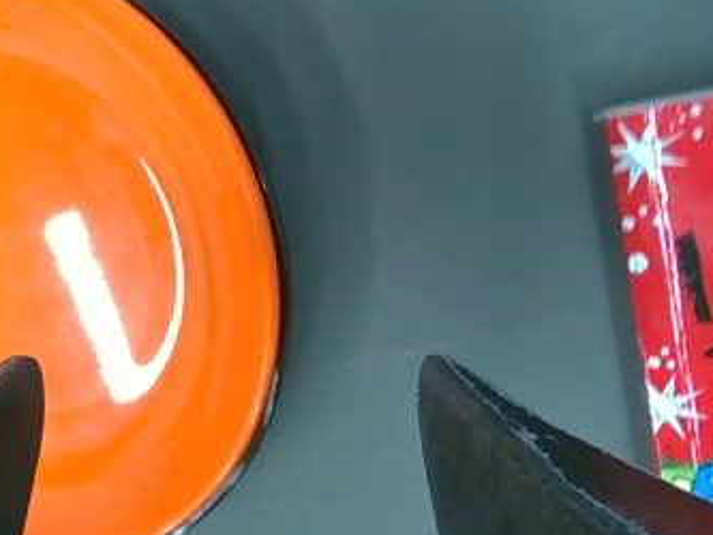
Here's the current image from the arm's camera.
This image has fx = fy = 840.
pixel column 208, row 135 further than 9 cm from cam Yes
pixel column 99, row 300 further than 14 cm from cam Yes
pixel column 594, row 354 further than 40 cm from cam No
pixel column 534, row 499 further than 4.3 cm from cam Yes
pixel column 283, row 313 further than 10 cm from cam Yes
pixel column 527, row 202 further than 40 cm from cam No
